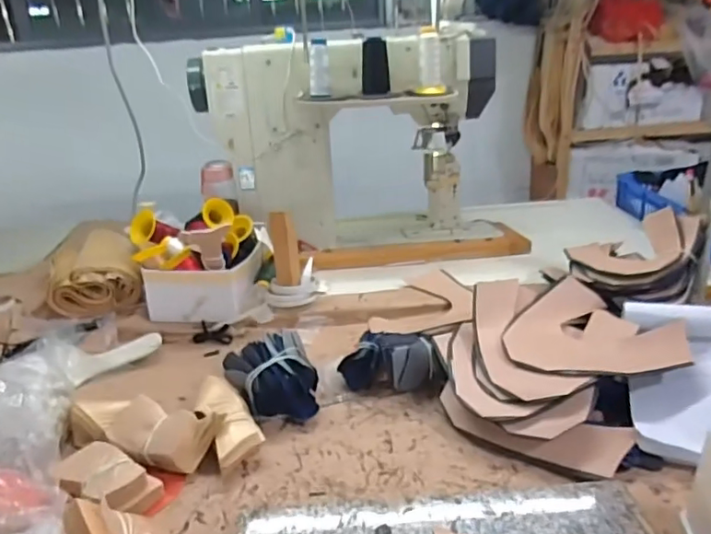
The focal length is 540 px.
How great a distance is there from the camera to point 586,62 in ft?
6.70

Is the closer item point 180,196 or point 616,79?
point 180,196

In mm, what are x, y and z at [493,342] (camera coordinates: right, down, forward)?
(185, 101, 724)

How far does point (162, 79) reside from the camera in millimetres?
1082

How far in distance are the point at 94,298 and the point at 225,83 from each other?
469 millimetres

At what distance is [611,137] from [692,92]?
344 mm

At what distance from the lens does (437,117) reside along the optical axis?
3.677 feet

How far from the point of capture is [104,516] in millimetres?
491

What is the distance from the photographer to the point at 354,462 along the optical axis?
0.63m

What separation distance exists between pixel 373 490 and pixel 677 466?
33.6 centimetres

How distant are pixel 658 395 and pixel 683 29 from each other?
6.627 feet

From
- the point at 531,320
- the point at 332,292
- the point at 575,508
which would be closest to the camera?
the point at 575,508

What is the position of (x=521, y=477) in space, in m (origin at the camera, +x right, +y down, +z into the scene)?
(0.184, 0.233, 0.596)

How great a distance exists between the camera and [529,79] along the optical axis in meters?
2.28

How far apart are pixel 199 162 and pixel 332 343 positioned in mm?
554

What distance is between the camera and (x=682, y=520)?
20.81 inches

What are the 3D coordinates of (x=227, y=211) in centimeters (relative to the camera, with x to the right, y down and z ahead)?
(-24.3, -10.5, 101.7)

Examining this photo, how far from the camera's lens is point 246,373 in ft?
2.34

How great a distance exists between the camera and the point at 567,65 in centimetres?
203.7

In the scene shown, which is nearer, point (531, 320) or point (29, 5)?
point (531, 320)

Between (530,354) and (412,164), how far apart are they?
0.74 meters

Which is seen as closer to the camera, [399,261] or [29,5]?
[399,261]

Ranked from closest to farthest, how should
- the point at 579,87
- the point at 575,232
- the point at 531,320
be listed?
the point at 531,320 < the point at 575,232 < the point at 579,87
